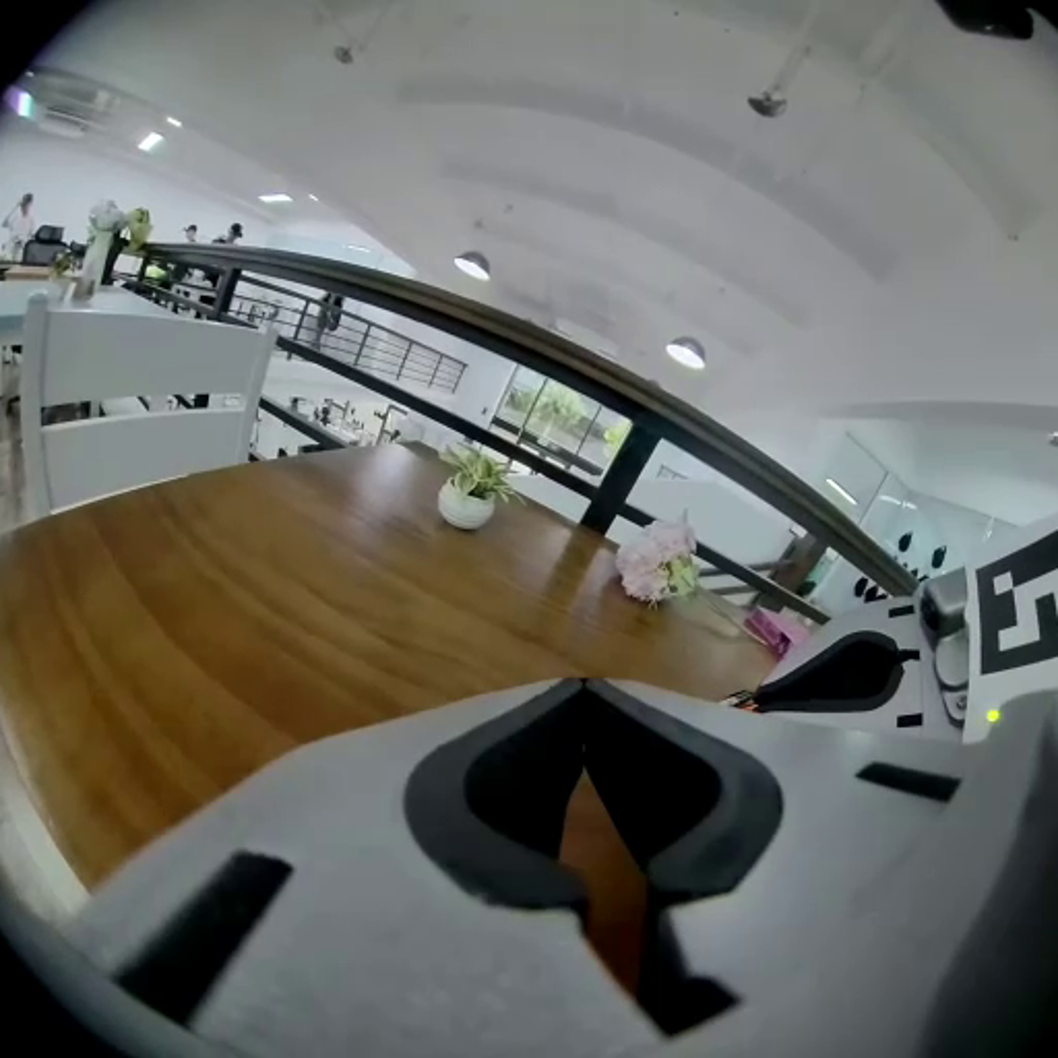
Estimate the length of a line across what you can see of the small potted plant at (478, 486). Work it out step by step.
Physical size ~ 7.9 cm
Edges: (474, 528), (482, 454)
Apparent size = sqrt((482 - 474)**2 + (528 - 454)**2) = 74 px
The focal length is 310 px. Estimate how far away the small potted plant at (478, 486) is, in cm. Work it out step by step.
Distance from the camera = focal length * physical size / apparent size = 310 * 7.9 / 74 = 33.1 cm
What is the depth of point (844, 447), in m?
2.755
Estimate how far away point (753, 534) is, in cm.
213.8
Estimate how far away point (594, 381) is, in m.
0.543
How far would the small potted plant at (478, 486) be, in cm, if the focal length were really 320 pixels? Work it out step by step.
Distance from the camera = focal length * physical size / apparent size = 320 * 7.9 / 74 = 34.2 cm
